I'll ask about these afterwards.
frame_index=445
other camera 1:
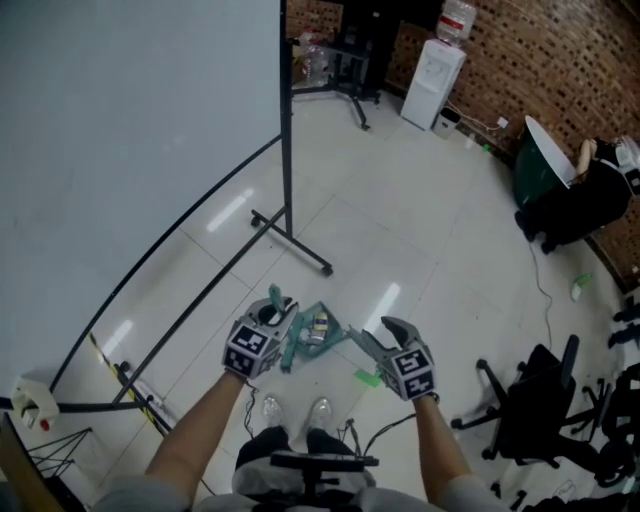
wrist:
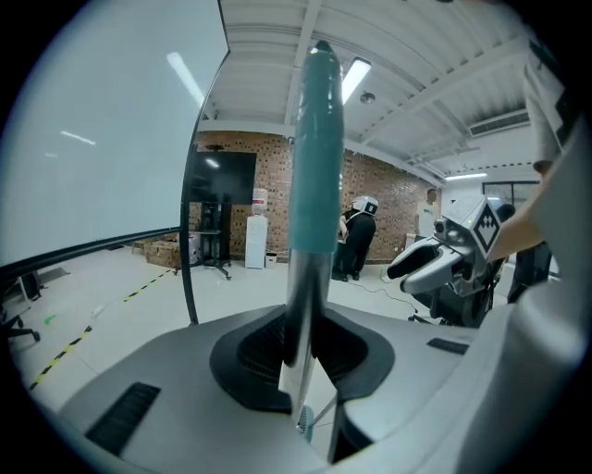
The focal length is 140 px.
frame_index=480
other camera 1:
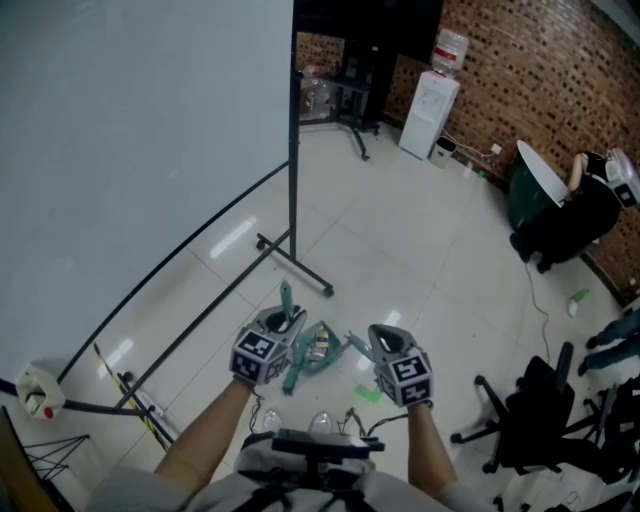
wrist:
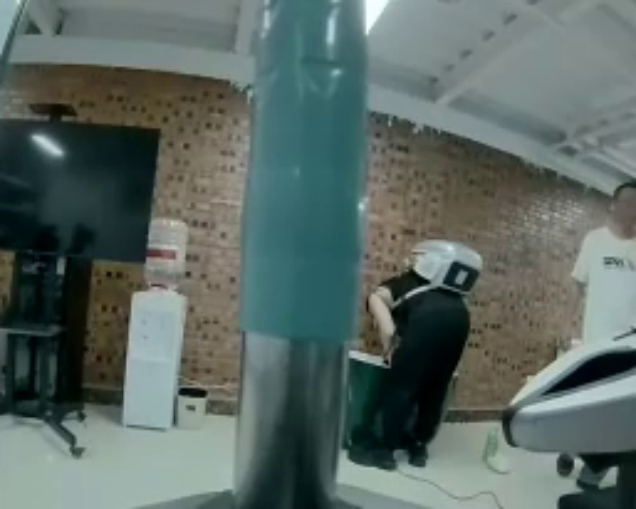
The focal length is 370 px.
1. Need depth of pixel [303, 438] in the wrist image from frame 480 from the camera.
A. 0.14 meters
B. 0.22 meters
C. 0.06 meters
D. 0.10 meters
C.
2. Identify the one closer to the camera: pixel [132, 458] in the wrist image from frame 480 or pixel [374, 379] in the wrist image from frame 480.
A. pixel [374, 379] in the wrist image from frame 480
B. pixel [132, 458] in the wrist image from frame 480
B.
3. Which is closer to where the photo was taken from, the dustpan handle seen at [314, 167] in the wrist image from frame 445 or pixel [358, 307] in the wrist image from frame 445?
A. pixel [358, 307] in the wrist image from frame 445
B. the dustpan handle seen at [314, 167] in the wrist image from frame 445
B.
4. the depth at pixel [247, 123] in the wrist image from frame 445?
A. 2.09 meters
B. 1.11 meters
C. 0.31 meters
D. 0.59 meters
A.
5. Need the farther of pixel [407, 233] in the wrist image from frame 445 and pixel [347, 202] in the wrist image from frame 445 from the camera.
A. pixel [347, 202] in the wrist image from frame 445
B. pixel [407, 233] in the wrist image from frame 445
B.
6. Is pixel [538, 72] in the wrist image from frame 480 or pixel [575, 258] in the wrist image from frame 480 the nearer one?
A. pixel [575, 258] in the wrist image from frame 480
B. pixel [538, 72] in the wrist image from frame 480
B.
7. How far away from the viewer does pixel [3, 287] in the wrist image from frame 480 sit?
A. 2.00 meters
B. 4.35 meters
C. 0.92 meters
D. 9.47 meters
A.
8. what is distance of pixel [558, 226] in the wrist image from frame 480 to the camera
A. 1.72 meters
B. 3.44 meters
B.
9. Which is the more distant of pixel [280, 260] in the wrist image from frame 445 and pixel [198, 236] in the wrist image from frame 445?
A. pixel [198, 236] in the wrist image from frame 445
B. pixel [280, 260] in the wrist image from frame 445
B.
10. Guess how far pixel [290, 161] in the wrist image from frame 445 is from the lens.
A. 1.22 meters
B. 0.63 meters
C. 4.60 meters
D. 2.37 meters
D.
